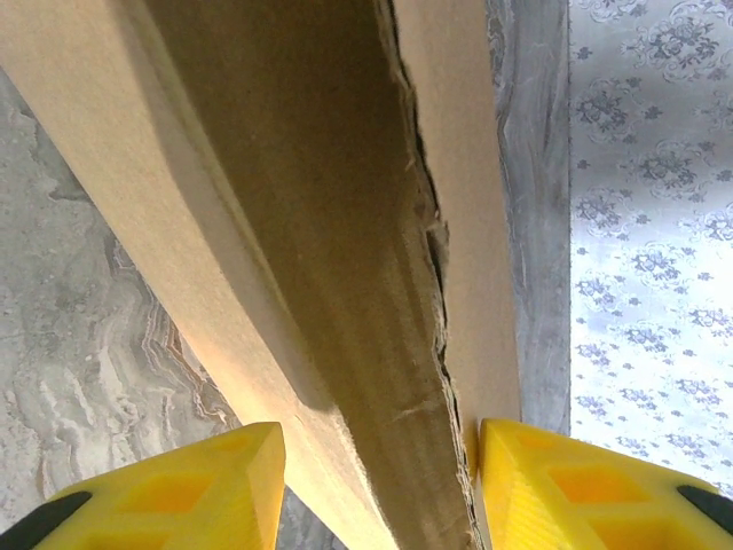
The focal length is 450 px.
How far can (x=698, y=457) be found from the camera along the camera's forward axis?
2.034ft

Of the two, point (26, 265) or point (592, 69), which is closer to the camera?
point (26, 265)

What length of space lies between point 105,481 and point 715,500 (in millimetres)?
86

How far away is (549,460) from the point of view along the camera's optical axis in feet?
0.231

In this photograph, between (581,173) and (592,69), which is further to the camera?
(581,173)

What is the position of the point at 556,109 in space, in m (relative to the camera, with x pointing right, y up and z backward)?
(0.185, 0.168, -0.450)

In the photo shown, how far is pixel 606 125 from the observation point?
458mm

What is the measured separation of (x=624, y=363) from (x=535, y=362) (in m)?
0.142

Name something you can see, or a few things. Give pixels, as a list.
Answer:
- paper box (345,229)

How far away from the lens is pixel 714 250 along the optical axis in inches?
17.82

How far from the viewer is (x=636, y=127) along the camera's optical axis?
439 millimetres

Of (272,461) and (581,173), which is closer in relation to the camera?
(272,461)

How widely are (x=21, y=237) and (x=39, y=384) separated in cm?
6.4

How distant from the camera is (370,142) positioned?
2.71 inches

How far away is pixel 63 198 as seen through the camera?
0.180 meters

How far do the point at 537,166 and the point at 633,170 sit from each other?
105 millimetres

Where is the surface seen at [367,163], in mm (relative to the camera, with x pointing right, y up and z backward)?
(-1, 17, -70)

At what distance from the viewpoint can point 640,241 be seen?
0.502 meters
